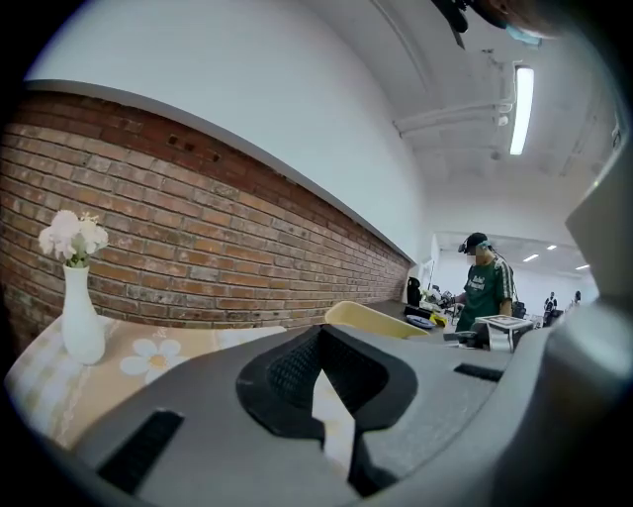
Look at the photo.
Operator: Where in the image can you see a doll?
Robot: I can't spot any doll.
Operator: Camera distance of point [256, 170]? Reply in plain English.
Robot: Somewhere near 620 mm.
Operator: Distance between point [447, 267] and the container located at [373, 319] please
Reply in plain English.
Robot: Looks like 4390 mm.
Operator: From where this photo was taken, how far away is point [237, 235]? Reply in plain English.
Robot: The depth is 607 mm.
